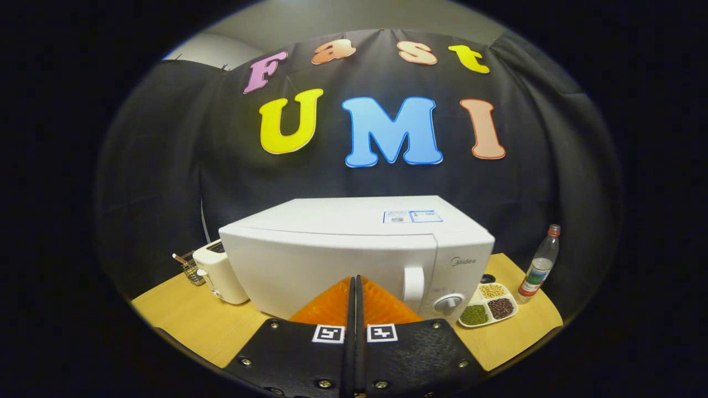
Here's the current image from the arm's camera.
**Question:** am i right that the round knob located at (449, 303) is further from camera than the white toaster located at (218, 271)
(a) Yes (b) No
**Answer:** b

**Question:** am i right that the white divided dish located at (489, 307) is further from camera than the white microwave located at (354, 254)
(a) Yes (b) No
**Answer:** a

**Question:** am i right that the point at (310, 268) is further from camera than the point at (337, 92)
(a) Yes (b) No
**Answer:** b

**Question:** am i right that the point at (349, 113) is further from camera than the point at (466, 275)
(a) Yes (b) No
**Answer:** a

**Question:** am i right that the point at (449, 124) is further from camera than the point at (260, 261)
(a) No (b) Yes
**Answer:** b

